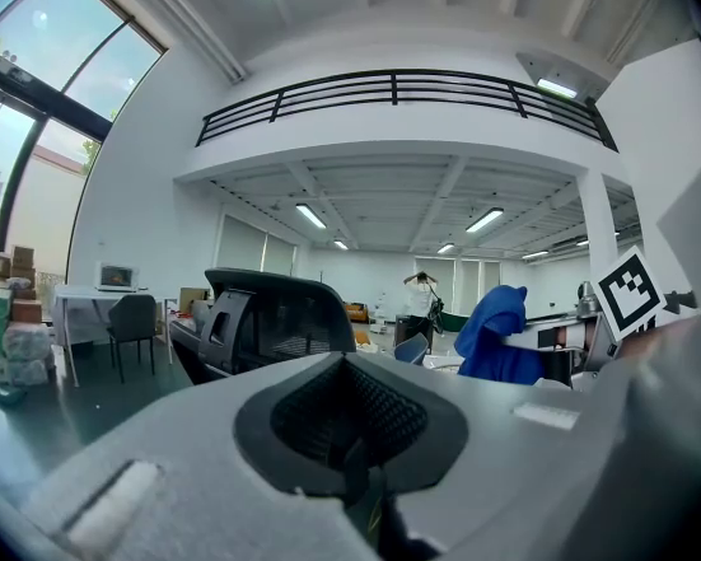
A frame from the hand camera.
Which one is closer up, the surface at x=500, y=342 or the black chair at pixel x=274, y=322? surface at x=500, y=342
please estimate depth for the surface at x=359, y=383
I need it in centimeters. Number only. 9.6
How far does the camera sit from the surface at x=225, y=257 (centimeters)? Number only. 337.1
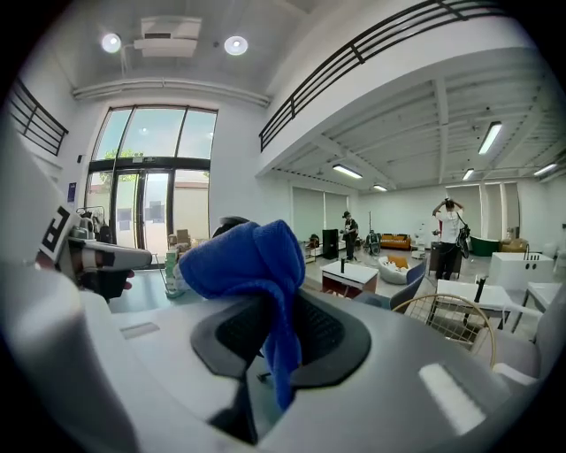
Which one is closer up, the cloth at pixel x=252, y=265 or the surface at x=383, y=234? cloth at pixel x=252, y=265
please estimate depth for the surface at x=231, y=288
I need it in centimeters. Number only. 8.6
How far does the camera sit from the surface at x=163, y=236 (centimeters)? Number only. 259.0
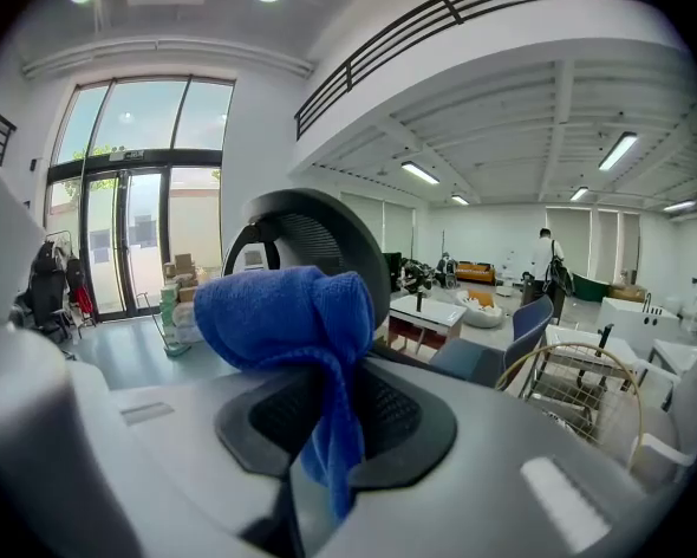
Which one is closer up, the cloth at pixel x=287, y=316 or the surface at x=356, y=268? cloth at pixel x=287, y=316
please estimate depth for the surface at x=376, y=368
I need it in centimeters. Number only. 8.4
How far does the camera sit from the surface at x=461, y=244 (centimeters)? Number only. 511.1
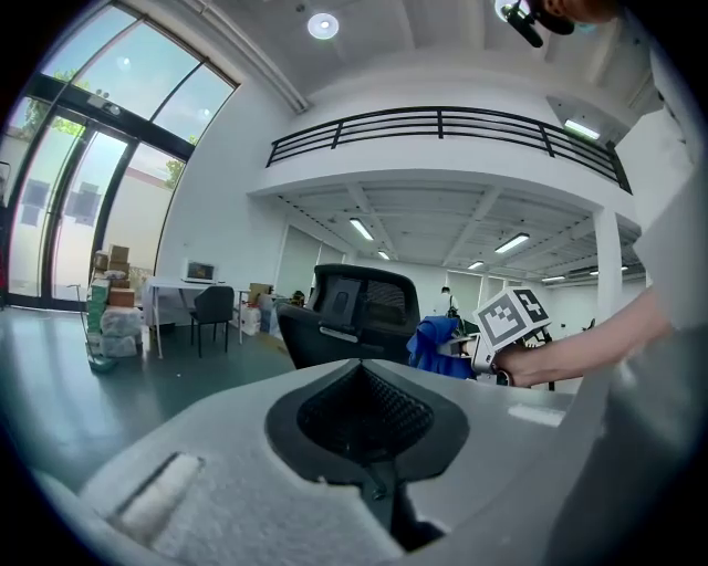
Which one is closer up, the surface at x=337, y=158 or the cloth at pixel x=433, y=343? cloth at pixel x=433, y=343
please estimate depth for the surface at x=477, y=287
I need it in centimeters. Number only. 441.2
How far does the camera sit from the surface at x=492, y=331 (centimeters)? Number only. 18.2
